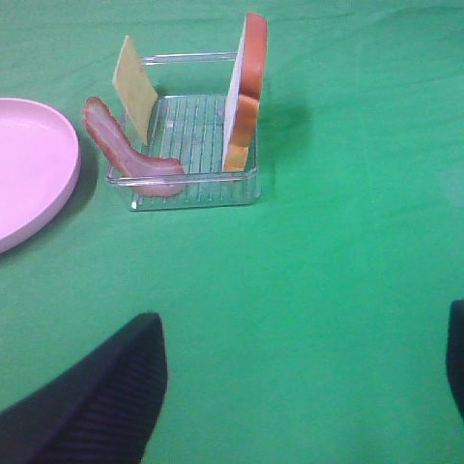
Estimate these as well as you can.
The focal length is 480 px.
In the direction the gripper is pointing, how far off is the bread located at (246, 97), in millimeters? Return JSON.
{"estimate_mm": 315}
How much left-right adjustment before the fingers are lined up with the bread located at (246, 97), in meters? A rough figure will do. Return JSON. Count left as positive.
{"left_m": 0.04}
